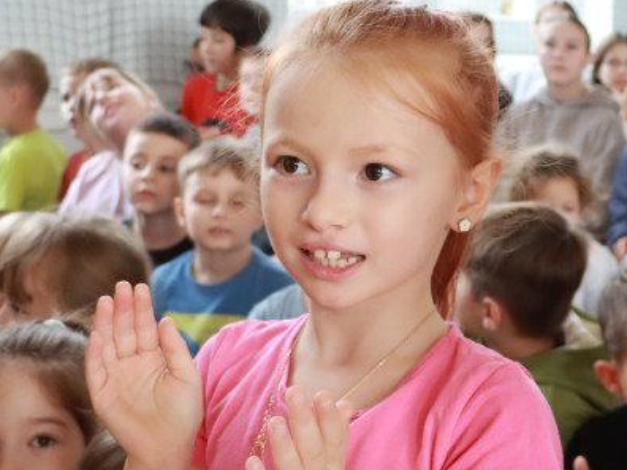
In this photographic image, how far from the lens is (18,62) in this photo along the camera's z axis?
4.74 metres

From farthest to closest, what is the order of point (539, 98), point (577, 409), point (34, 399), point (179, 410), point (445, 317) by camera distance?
point (539, 98) > point (577, 409) > point (34, 399) > point (445, 317) > point (179, 410)

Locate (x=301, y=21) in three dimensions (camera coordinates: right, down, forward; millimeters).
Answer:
(-10, -193, 1168)

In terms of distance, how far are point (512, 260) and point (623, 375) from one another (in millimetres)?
324

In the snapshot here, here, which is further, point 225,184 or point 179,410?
point 225,184

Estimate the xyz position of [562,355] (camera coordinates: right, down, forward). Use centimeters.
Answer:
(47, 22, 235)

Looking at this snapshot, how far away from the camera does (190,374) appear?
41.8 inches

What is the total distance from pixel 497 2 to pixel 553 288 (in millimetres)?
5562

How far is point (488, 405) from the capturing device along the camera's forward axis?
1.05 meters

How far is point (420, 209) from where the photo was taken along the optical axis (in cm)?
107

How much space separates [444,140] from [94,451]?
76 cm

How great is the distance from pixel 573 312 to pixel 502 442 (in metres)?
1.82

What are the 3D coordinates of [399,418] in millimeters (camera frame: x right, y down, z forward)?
(73, 155, 1068)

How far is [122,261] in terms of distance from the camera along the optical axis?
7.98ft

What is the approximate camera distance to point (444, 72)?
43.0 inches

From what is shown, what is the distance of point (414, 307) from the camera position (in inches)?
44.7

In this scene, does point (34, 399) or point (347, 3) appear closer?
point (347, 3)

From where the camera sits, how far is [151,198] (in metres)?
3.43

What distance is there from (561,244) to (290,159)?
1414 millimetres

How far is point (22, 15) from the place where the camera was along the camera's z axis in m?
5.57

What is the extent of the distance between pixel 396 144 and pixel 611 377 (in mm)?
1284

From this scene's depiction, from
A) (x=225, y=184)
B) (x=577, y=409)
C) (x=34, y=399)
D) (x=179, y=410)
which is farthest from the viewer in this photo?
(x=225, y=184)

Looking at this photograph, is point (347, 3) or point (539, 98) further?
point (539, 98)
